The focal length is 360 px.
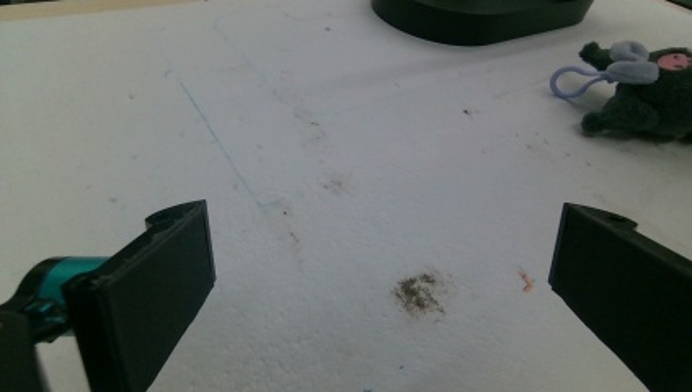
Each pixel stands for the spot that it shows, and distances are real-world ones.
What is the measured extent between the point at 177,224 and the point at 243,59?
237mm

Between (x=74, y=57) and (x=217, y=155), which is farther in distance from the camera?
(x=74, y=57)

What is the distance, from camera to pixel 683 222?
218 millimetres

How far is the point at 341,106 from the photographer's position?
0.832 ft

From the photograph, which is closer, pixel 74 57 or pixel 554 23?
pixel 74 57

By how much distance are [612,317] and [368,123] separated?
0.623ft

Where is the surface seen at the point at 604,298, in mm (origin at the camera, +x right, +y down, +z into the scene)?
(58, 23, 79)

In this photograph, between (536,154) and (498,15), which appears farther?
(498,15)

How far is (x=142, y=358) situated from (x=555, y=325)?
6.56 inches

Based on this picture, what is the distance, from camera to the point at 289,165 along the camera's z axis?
20.7 centimetres

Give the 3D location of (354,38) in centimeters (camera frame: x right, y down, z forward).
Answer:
(0.8, -14.7, 32.9)

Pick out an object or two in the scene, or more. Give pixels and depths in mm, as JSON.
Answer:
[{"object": "tray", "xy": [482, 17], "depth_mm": 315}, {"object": "plush toy", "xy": [645, 89], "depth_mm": 251}]

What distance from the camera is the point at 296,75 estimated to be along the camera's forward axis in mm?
275

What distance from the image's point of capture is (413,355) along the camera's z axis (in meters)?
0.143

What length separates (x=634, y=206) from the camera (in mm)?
223

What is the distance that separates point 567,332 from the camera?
159mm

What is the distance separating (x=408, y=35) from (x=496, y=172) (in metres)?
0.188

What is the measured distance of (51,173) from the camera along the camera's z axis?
18.0 cm
